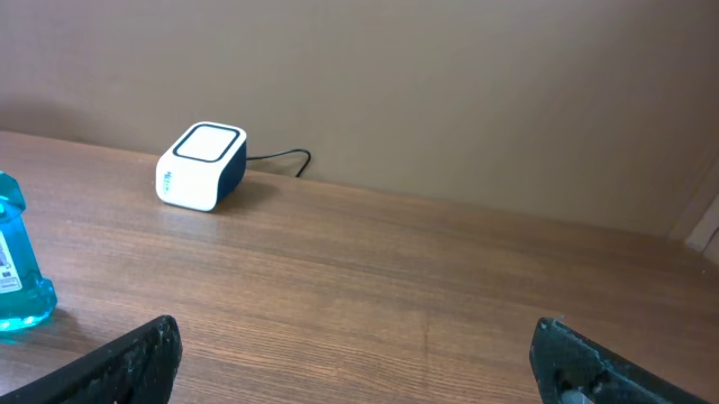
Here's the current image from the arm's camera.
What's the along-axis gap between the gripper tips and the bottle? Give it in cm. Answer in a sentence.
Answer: Along where the gripper points, the separation between its tips and the bottle is 15.1 cm.
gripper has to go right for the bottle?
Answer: no
